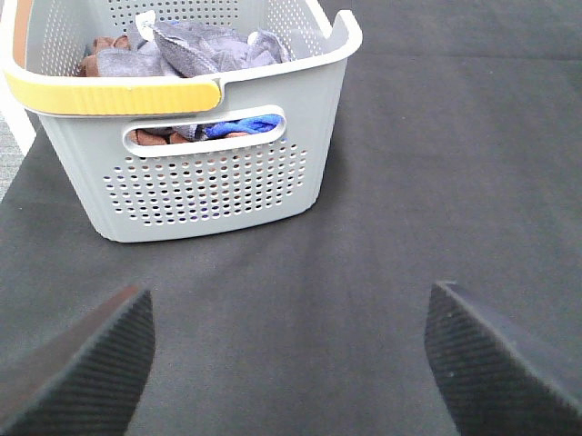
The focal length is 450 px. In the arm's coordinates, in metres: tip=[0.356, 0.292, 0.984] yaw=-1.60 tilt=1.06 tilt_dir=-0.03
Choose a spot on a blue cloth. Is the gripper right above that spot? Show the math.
Blue cloth: pixel (257, 124)
Where the gripper would land: below the picture
Offset right in the picture ≈ -0.026 m
Offset up in the picture ≈ 0.302 m
Picture right, in the arm's axes = (cos(yaw), sin(yaw)) = (cos(-1.60), sin(-1.60)) = (-0.029, -1.000)
Picture up, in the arm's axes = (-sin(yaw), cos(yaw)) = (1.000, -0.029)
Move = offset right · picture right + offset up · picture up = -0.026 · (-0.029, -1.000) + 0.302 · (1.000, -0.029) = (0.303, 0.017) m
Goal = tip + move = (0.356, 0.292) + (0.303, 0.017) = (0.659, 0.309) m
Length of the move = √(0.303² + 0.017²) = 0.303 m
Lined up (within 0.02 m)? 0.303 ≥ 0.02, so no
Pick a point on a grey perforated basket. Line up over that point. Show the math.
Grey perforated basket: pixel (156, 193)
Where the gripper would land: below the picture
Offset right in the picture ≈ -0.106 m
Offset up in the picture ≈ 0.194 m
Picture right, in the arm's axes = (cos(yaw), sin(yaw)) = (cos(-1.60), sin(-1.60)) = (-0.029, -1.000)
Picture up, in the arm's axes = (-sin(yaw), cos(yaw)) = (1.000, -0.029)
Move = offset right · picture right + offset up · picture up = -0.106 · (-0.029, -1.000) + 0.194 · (1.000, -0.029) = (0.197, 0.100) m
Goal = tip + move = (0.356, 0.292) + (0.197, 0.100) = (0.553, 0.392) m
Length of the move = √(0.197² + 0.100²) = 0.221 m
Lined up already (within 0.02 m)? 0.221 ≥ 0.02, so no
